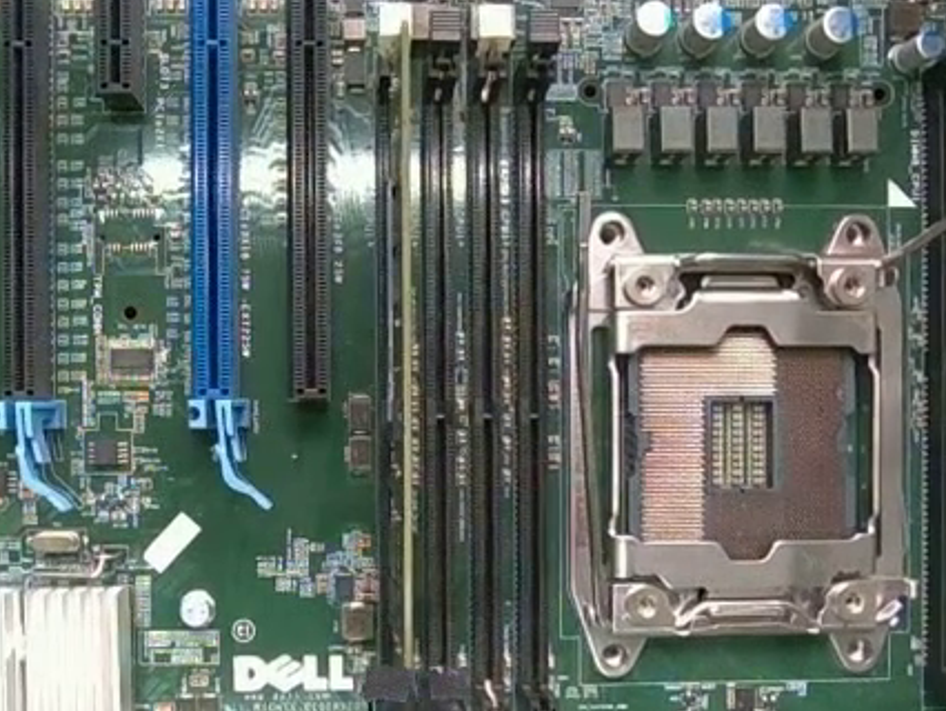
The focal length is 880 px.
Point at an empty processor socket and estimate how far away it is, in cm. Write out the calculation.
Position in the image: (740, 443)
Endpoints: (735, 256), (741, 632)
Span in the image = sqrt((741 - 735)**2 + (632 - 256)**2) = 376 px
Actual span ~ 8.3 cm
Distance = focal length * actual span / span in the image = 880 * 8.3 / 376 = 19.4 cm
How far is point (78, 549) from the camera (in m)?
0.19
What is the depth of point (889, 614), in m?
0.19
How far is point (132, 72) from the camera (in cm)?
18.6
